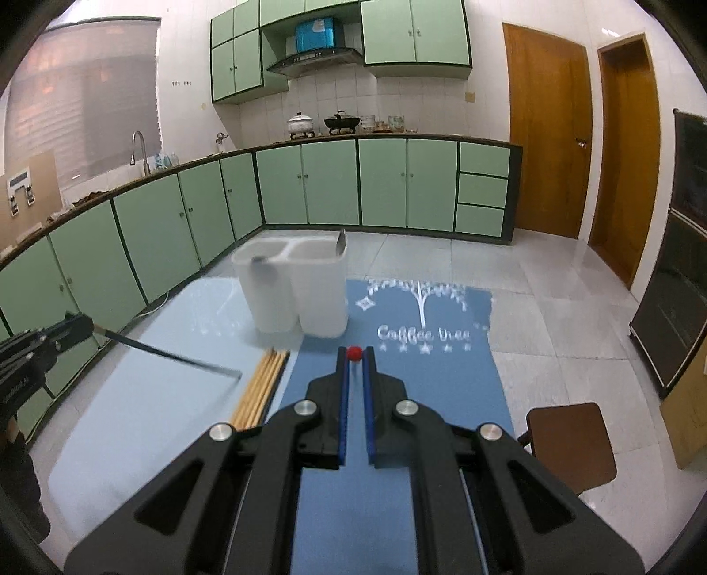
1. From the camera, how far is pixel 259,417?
Judging by eye, pixel 259,417 is 0.262 m from the camera.
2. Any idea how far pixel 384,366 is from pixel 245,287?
A straight line from pixel 384,366 to pixel 245,287 would be 0.211 m long.
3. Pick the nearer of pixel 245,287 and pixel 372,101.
When pixel 245,287 and pixel 372,101 are compared by distance to the camera, the closer is pixel 245,287.
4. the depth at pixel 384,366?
Seen from the camera, pixel 384,366 lies at a depth of 0.329 m.
